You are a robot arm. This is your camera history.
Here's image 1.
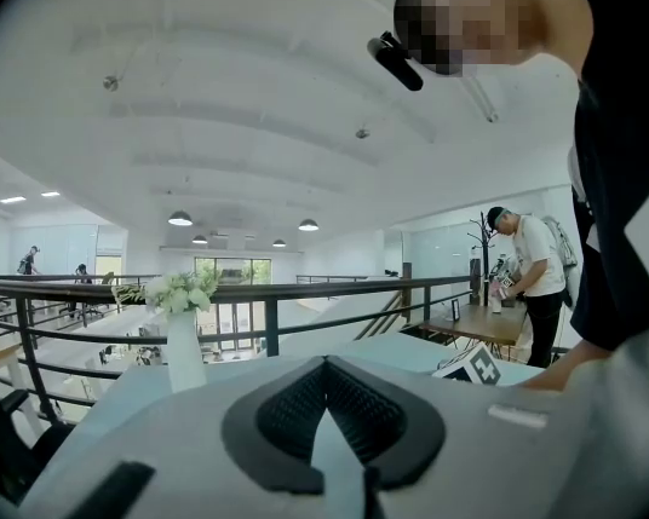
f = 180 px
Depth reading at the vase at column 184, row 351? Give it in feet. 1.1
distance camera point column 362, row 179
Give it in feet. 14.5
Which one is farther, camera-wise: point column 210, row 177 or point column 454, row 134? point column 210, row 177
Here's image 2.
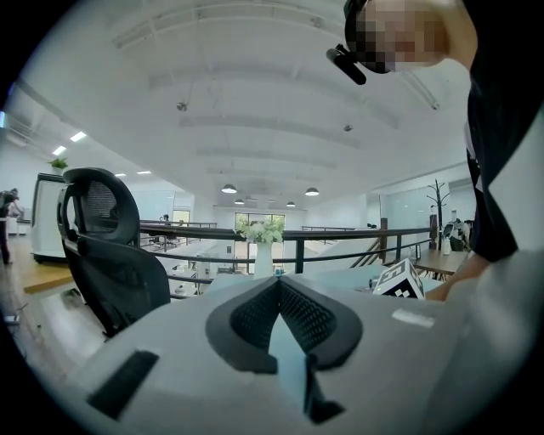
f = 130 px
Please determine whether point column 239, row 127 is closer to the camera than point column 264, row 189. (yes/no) Yes
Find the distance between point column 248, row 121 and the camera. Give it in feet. 9.1
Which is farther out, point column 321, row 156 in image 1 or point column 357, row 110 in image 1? point column 321, row 156 in image 1
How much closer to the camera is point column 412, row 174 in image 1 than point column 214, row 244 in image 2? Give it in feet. 8.9
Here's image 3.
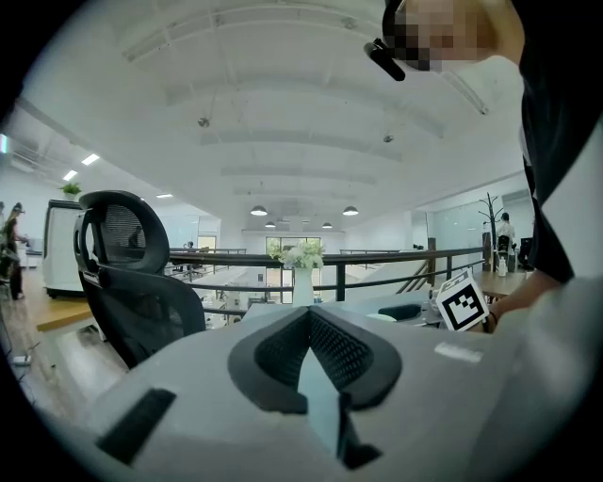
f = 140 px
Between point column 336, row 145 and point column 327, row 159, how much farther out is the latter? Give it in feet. 2.1
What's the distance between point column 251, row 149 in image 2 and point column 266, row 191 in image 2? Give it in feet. 8.5
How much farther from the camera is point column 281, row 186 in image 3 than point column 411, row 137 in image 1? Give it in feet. 6.6
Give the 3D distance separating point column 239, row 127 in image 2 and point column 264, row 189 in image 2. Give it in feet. 11.3
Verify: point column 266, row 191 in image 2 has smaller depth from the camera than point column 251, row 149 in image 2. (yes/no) No
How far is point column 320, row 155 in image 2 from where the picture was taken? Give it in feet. 13.3
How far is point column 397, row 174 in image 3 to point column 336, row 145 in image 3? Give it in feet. 6.9
